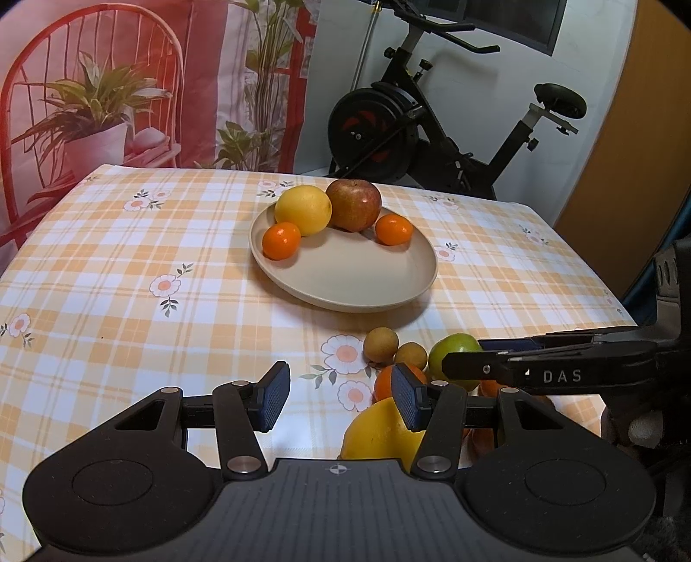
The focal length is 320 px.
If the green fruit at pixel (457,342) is the target, which direction of camera turn would worsen the aim, left or right?
=> left
Does the green fruit at pixel (457,342) come after or before the image centre in a right-to-left scan?
=> before
Scanning the photo bottom row first and moving up, which gets encountered later, the larger yellow fruit at pixel (378,434) or the lemon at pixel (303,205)?
=> the lemon
If the larger yellow fruit at pixel (378,434) and the green fruit at pixel (457,342) were lined up directly in front of the lens without changing how far each is from it, which would be at least partly hidden, the green fruit at pixel (457,342) or the larger yellow fruit at pixel (378,434)?
=> the green fruit
